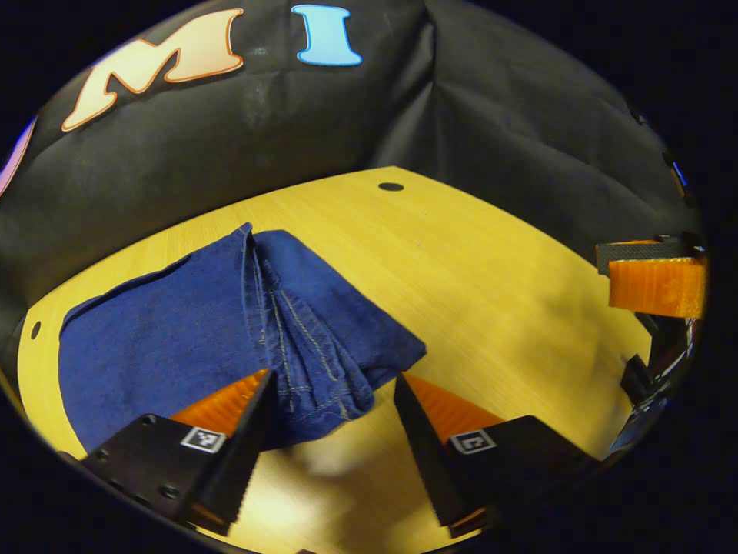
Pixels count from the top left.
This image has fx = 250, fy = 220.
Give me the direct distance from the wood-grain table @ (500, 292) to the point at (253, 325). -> 25.6 centimeters
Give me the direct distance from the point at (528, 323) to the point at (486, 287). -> 6.8 centimeters
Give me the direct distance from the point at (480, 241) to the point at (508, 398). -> 24.5 centimeters
